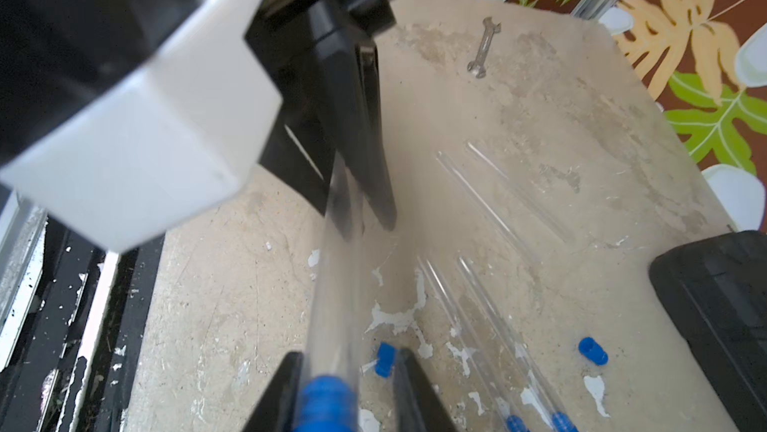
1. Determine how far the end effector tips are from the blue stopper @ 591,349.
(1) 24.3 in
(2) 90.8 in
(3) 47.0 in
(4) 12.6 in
4
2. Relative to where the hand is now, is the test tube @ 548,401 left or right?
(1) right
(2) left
1
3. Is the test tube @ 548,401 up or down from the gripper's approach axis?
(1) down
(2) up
1
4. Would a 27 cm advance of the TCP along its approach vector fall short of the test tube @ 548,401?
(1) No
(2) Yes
1
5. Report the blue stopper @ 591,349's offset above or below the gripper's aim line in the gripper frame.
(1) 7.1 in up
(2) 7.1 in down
2
